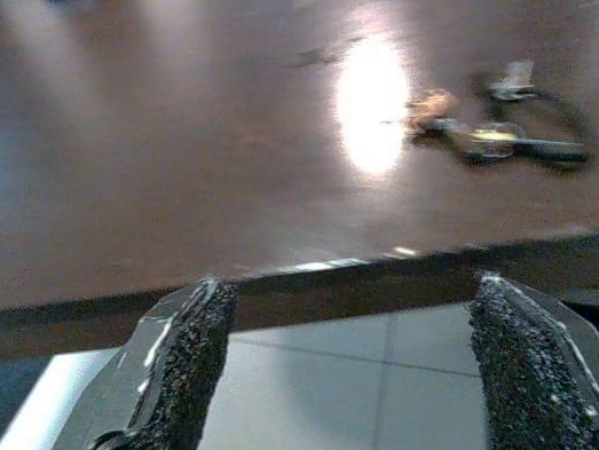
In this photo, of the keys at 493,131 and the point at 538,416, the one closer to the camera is the point at 538,416.
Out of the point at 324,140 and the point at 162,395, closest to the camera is the point at 162,395.
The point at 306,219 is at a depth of 19 cm.
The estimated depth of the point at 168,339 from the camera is 8 cm.
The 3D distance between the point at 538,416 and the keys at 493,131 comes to 15 cm.
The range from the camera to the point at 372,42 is 28 cm.
